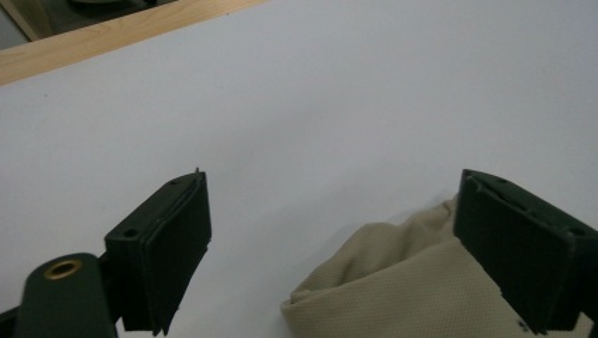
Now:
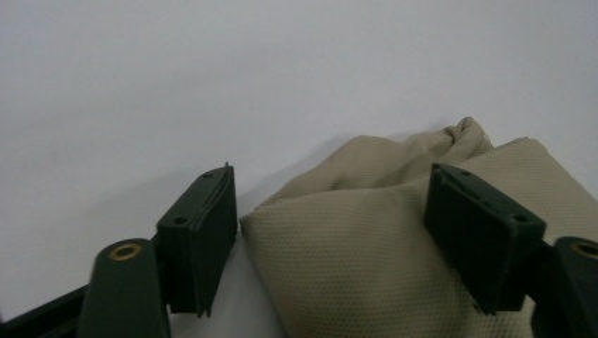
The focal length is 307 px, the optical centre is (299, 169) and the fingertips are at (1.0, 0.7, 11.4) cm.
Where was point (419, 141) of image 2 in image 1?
[417, 220]
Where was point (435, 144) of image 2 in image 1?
[432, 220]
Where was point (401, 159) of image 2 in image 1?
[405, 239]
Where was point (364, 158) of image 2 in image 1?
[372, 243]
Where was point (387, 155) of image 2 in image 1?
[392, 237]
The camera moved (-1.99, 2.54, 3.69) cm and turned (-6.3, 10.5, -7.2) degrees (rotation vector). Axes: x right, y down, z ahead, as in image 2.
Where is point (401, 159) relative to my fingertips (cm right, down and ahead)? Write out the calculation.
Same point in image 1: (405, 239)
Lens distortion: small
With the camera's turn undone = (405, 239) rotated by (6.3, -10.5, 7.2) degrees = (337, 211)
Shift in x = 337 - 401 = -64 px
Pixels from centre = 337 - 299 = 38 px
Depth = (focal length × move right - pixels from centre × move ahead) / shift = (307 × (-1.99) - 38 × 3.69) / (-64) = (-610.93 - 140.22) / (-64) = -751.15 / (-64) = 11.7 cm
Right of the camera = (x - centre x) × depth / focal length = (401 - 299) × 11.7 / 307 = 3.9 cm
Down from the camera = (y - centre y) × depth / focal length = (159 - 169) × 11.7 / 307 = -0.4 cm
From the fingertips = (right, down, depth) - fingertips = (3.9, -0.4, 11.7) - (1.0, 0.7, 11.4) = (2.9, -1.1, 0.3) cm
Would the fingertips close on that exact spot? maybe
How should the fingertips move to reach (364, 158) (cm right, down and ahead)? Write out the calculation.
Same point in image 1: (372, 243)
Lens distortion: small
With the camera's turn undone = (372, 243) rotated by (6.3, -10.5, 7.2) degrees = (306, 211)
Shift in x = 306 - 364 = -58 px
Pixels from centre = 306 - 299 = 7 px
Depth = (focal length × move right - pixels from centre × move ahead) / shift = (307 × (-1.99) - 7 × 3.69) / (-58) = (-610.93 - 25.83) / (-58) = -636.76 / (-58) = 11.0 cm
Right of the camera = (x - centre x) × depth / focal length = (364 - 299) × 11.0 / 307 = 2.3 cm
Down from the camera = (y - centre y) × depth / focal length = (158 - 169) × 11.0 / 307 = -0.4 cm
From the fingertips = (right, down, depth) - fingertips = (2.3, -0.4, 11.0) - (1.0, 0.7, 11.4) = (1.3, -1.1, -0.4) cm
Would the fingertips close on that exact spot? maybe
